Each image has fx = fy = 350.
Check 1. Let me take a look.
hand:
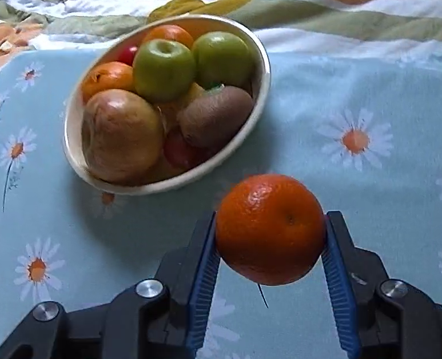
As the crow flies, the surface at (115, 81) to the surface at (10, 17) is 96.9cm.
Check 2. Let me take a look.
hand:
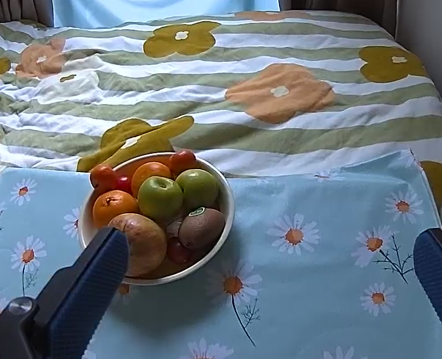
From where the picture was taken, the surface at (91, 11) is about 153.1cm away.
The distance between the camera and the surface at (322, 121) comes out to 82.3cm.
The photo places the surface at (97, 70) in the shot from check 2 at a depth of 108.2cm.
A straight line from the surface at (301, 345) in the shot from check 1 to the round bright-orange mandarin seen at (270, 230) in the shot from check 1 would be 15.0cm long.
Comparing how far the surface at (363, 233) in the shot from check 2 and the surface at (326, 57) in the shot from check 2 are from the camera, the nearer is the surface at (363, 233) in the shot from check 2.
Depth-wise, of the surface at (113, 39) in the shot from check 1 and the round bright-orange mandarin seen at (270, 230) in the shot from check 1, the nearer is the round bright-orange mandarin seen at (270, 230) in the shot from check 1.
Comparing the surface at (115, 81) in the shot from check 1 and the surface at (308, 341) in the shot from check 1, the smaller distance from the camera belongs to the surface at (308, 341) in the shot from check 1.
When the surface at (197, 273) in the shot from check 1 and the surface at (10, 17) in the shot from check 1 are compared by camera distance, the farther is the surface at (10, 17) in the shot from check 1.
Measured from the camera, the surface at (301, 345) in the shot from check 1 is 21.1cm away.
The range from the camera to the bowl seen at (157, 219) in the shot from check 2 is 39.8cm.
